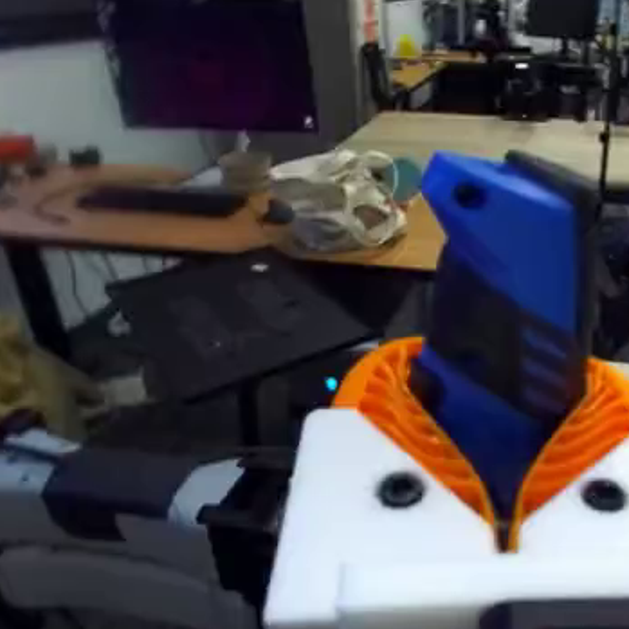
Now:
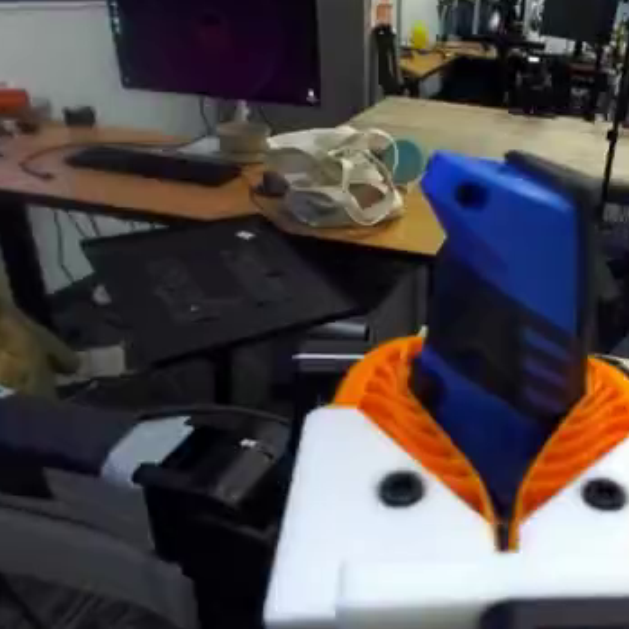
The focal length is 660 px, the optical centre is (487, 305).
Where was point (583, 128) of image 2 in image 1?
[575, 131]
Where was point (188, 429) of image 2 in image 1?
[240, 471]
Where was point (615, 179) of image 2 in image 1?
[611, 178]
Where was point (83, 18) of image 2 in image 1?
[82, 62]
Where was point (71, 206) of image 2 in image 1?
[86, 247]
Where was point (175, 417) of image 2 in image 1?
[228, 460]
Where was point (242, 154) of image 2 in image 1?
[246, 183]
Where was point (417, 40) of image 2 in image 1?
[404, 51]
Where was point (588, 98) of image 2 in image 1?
[578, 95]
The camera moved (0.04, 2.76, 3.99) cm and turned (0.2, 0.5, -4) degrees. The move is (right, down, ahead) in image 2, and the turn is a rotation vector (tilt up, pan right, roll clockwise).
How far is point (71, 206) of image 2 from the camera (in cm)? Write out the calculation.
Same point in image 1: (86, 247)
Lens distortion: small
Corrected for the turn = (86, 247) rotated by (-0.2, -0.5, 4) degrees = (83, 221)
Shift in y = 221 - 206 = 15 px
Pixels from centre = 221 - 305 = -84 px
Depth = (focal length * move down - pixels from centre * move ahead) / shift = (660 * 2.76 - (-84) * 3.99) / 15 = (1821.6 - (-335.16)) / 15 = 2156.76 / 15 = 143.8 cm
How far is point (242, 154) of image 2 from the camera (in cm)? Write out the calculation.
Same point in image 1: (246, 183)
Lens distortion: small
Corrected for the turn = (246, 183) rotated by (-0.2, -0.5, 4) degrees = (249, 168)
Shift in y = 168 - 154 = 14 px
Pixels from centre = 168 - 305 = -137 px
Depth = (focal length * move down - pixels from centre * move ahead) / shift = (660 * 2.76 - (-137) * 3.99) / 14 = (1821.6 - (-546.63)) / 14 = 2368.23 / 14 = 169.2 cm
